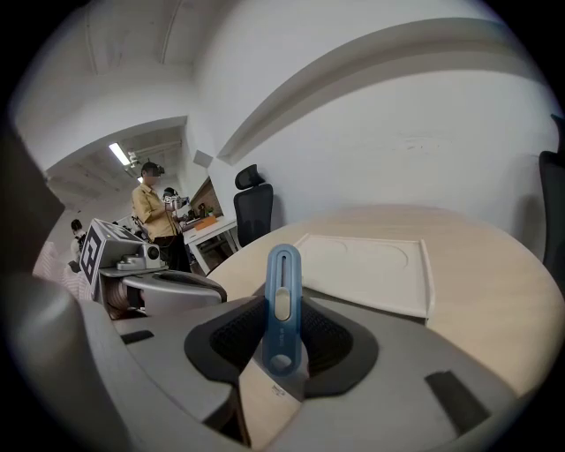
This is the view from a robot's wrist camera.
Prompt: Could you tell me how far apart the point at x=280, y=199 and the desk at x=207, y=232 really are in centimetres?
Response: 75.6

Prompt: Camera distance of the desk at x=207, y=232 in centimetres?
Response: 117.2

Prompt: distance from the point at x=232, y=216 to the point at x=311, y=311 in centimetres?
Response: 161.7

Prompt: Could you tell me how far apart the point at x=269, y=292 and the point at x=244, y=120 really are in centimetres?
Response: 107.9

